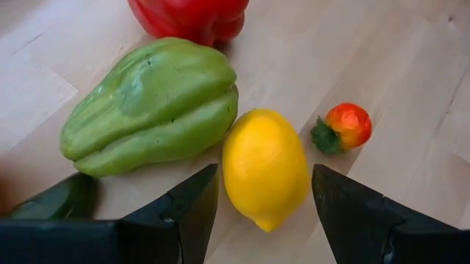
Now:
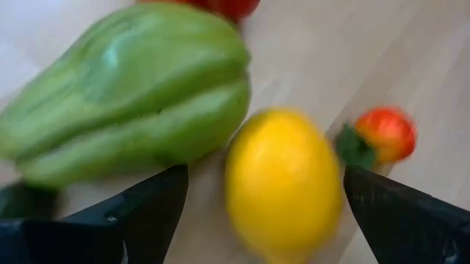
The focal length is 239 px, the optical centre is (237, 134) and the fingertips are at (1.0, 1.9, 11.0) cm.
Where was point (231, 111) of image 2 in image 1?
[223, 116]
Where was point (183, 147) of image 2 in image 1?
[191, 144]
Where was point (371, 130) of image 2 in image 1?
[337, 123]
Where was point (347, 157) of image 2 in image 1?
[321, 144]
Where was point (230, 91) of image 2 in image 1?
[221, 102]
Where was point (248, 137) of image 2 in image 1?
[238, 134]
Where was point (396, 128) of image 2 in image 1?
[355, 121]
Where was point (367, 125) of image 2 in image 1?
[334, 118]
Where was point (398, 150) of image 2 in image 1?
[356, 139]
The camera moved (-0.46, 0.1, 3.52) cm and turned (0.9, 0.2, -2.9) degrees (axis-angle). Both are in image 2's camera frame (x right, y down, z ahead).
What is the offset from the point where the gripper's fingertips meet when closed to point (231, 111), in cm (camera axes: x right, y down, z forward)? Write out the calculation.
Match in image 1: (223, 116)
Lens distortion: small
With the camera's turn undone = (223, 116) rotated by (-0.9, -0.2, 2.9) degrees = (223, 119)
Disparity in x = 223 - 231 = -8 px, too small to triangulate
Depth ≈ 9.2 cm
Right of the camera = (x - centre x) × depth / focal length = (231 - 237) × 9.2 / 239 = -0.2 cm
Down from the camera = (y - centre y) × depth / focal length = (111 - 134) × 9.2 / 239 = -0.9 cm
Offset = (right, down, depth) - fingertips = (-0.2, -0.9, 9.2) - (1.0, 1.9, 11.0) = (-1.2, -2.8, -1.8) cm
Between the fingers? no
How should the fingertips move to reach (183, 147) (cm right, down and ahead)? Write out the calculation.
Match in image 1: (191, 144)
Lens distortion: small
With the camera's turn undone = (191, 144) rotated by (-0.9, -0.2, 2.9) degrees = (190, 145)
Disparity in x = 190 - 183 = 7 px, too small to triangulate
Depth ≈ 9.3 cm
Right of the camera = (x - centre x) × depth / focal length = (183 - 237) × 9.3 / 239 = -2.1 cm
Down from the camera = (y - centre y) × depth / focal length = (147 - 134) × 9.3 / 239 = 0.5 cm
Offset = (right, down, depth) - fingertips = (-2.1, 0.5, 9.3) - (1.0, 1.9, 11.0) = (-3.1, -1.4, -1.7) cm
Between the fingers? no
